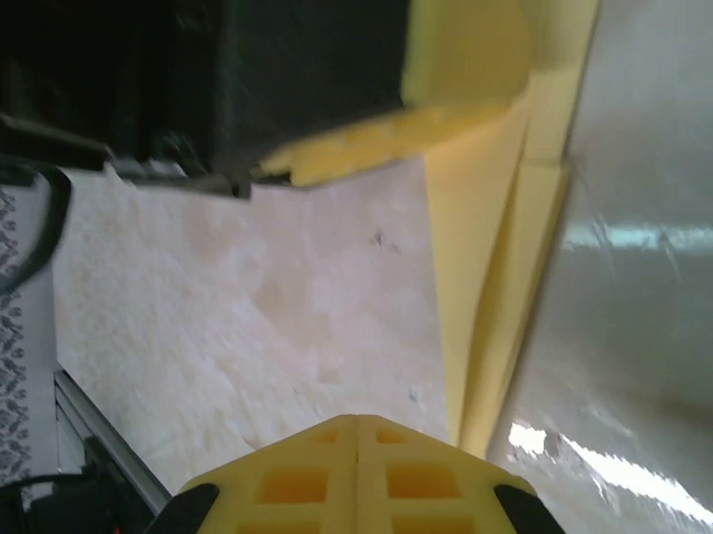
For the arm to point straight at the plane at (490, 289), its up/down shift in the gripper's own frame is 1.3 centimeters up.
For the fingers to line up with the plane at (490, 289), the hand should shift 3.8 centimeters to the right.
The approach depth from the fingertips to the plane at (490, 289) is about 4.1 centimeters.
